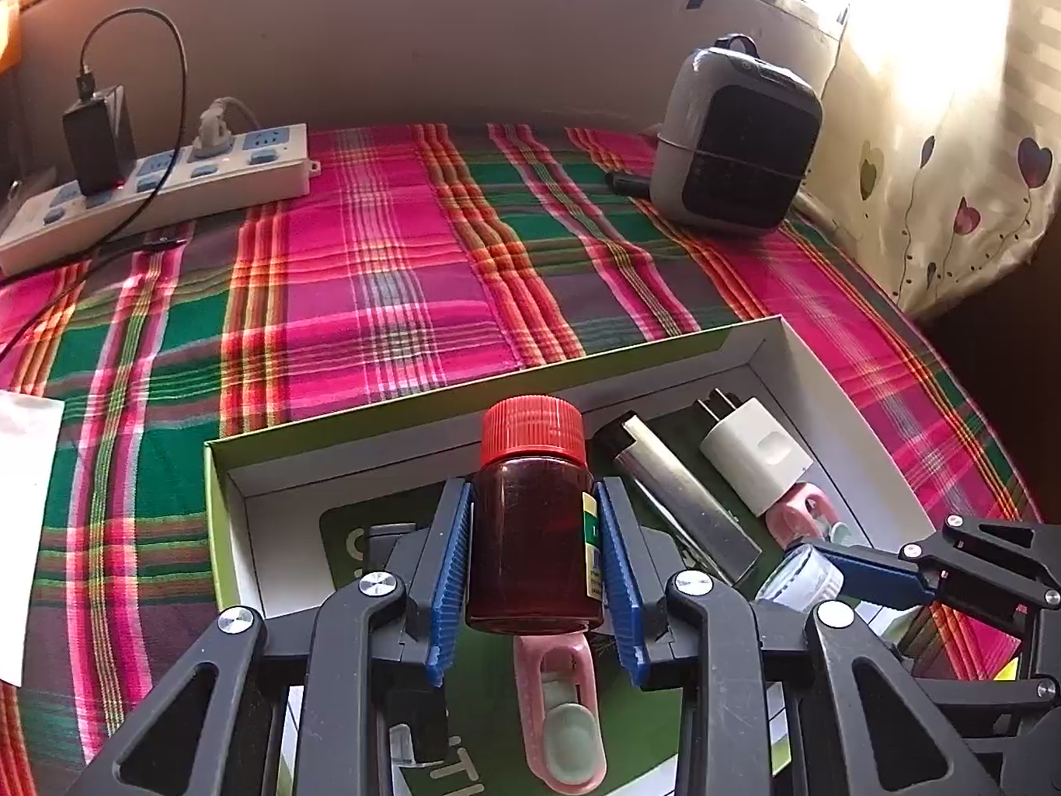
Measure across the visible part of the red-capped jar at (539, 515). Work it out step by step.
Physical size: about 2.8 cm
Opposite edges: (473, 515), (596, 515)
Apparent size = 596 - 473 = 123 px
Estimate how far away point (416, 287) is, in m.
0.23
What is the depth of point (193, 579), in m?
0.12
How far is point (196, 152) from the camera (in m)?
0.24
